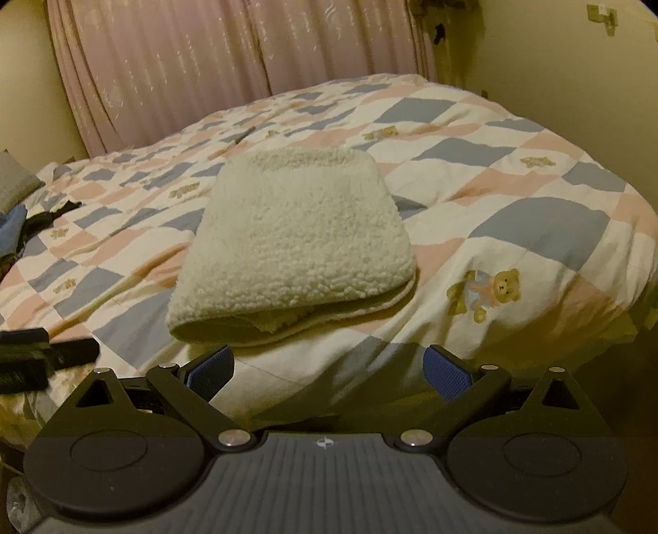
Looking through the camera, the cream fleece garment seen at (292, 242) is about 29 cm away.
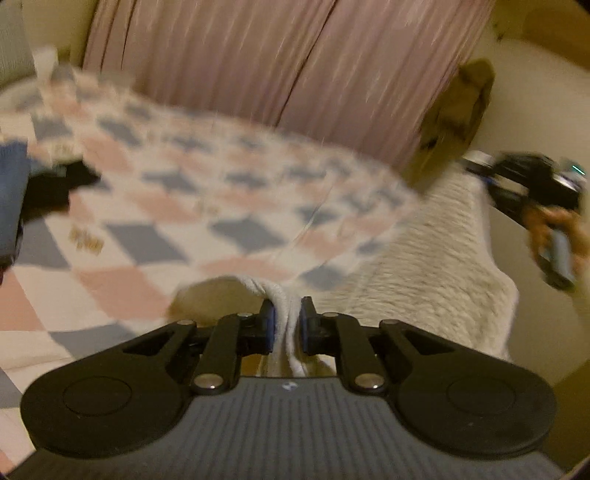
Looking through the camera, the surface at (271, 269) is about 65 cm away.
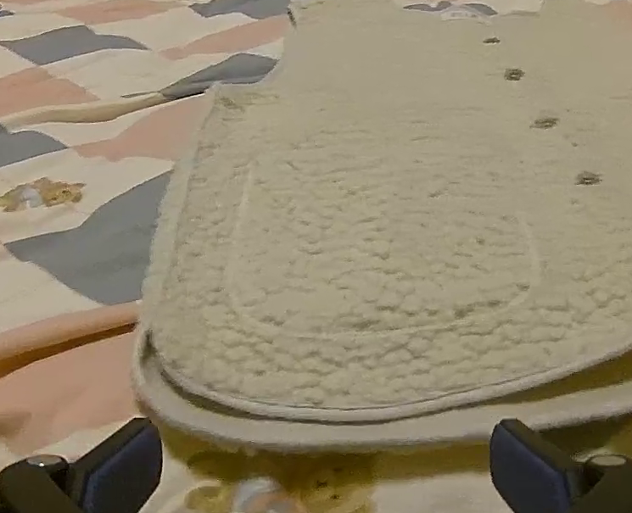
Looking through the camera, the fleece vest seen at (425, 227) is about 32 cm away.
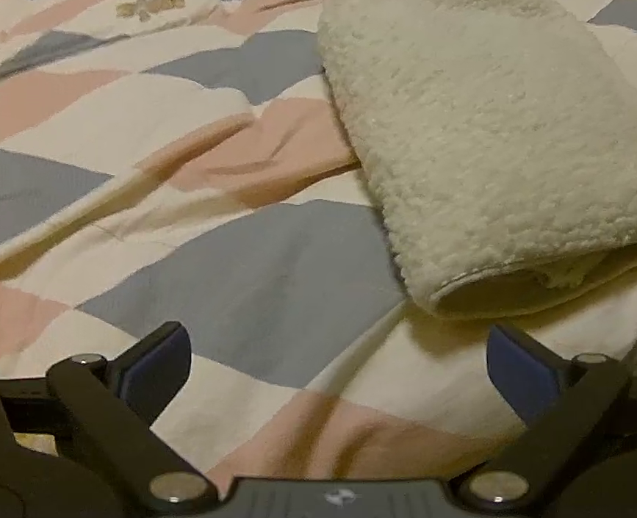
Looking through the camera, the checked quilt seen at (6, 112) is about 43 cm away.
